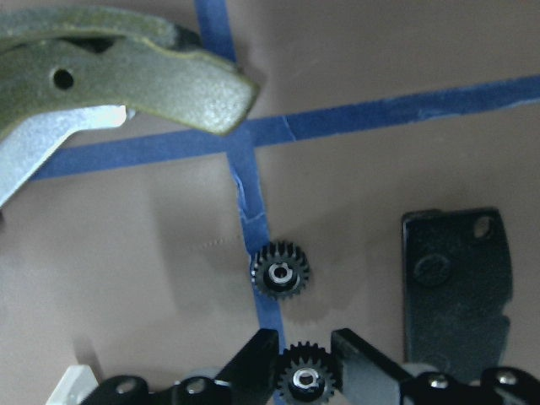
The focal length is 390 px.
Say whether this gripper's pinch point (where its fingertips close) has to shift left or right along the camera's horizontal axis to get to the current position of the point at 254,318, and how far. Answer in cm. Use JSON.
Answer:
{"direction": "left", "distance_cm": 2.0}

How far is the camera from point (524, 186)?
0.487 feet

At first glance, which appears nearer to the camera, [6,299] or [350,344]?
[350,344]

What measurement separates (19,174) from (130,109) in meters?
0.045

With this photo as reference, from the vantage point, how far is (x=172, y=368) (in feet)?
0.574

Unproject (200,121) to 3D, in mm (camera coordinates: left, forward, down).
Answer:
(22, 120, -25)

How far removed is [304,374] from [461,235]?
0.248 ft

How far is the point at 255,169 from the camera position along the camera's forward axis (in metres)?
0.145

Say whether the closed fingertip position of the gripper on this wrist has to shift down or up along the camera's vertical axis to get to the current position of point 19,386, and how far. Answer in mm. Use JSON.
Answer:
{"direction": "down", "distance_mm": 26}

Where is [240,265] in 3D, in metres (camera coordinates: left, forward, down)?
(0.013, 0.159, 0.025)

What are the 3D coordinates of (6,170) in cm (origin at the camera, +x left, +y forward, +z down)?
(8.9, 13.1, -1.1)

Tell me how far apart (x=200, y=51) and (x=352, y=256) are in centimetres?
9.6

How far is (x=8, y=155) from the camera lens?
0.425 feet

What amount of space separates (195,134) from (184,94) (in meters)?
0.027

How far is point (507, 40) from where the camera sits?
0.131 meters

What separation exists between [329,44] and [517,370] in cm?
11.0

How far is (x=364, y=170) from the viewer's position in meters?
0.146

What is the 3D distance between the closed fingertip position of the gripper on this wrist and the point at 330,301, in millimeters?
21

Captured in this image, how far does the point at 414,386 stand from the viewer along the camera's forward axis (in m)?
0.103

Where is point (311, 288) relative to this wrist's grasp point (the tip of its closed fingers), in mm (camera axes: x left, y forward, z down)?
(-4, 2, -22)

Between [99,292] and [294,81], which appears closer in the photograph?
[294,81]

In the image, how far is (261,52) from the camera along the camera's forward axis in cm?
13.2

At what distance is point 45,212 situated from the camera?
0.150 m

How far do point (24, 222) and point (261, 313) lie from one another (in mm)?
101
